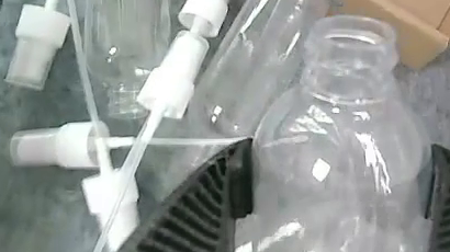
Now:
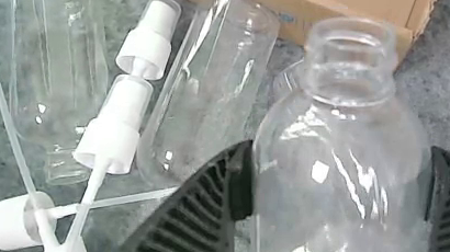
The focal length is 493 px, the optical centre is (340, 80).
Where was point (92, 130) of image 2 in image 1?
[154, 78]
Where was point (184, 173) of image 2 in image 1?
[227, 129]
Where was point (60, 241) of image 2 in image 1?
[115, 168]
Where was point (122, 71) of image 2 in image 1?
[183, 27]
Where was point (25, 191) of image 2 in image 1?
[89, 118]
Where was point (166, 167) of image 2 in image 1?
[213, 119]
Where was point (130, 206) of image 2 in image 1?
[176, 147]
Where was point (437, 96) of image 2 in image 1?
out of view
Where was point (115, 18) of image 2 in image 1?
out of view
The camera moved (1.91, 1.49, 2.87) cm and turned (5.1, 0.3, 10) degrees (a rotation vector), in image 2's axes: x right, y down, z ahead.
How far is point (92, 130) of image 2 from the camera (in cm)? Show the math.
Same point in image 1: (154, 78)
Lens distortion: small
With the camera's turn undone = (154, 78) rotated by (-5.1, -0.3, -10) degrees = (156, 155)
Shift in x = 156 - 92 = 64 px
Pixels from centre = 156 - 340 = -184 px
Depth = (focal length * move right - pixels from centre * move ahead) / shift = (493 * 1.91 - (-184) * 2.87) / 64 = (941.63 - (-528.08)) / 64 = 1469.71 / 64 = 23.0 cm
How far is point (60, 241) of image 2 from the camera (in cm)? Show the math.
Same point in image 1: (115, 168)
Lens distortion: small
With the camera's turn undone = (115, 168) rotated by (-5.1, -0.3, -10) degrees = (130, 254)
Shift in x = 130 - 60 = 70 px
Pixels from centre = 130 - 340 = -210 px
Depth = (focal length * move right - pixels from centre * move ahead) / shift = (493 * 1.91 - (-210) * 2.87) / 70 = (941.63 - (-602.7)) / 70 = 1544.33 / 70 = 22.1 cm
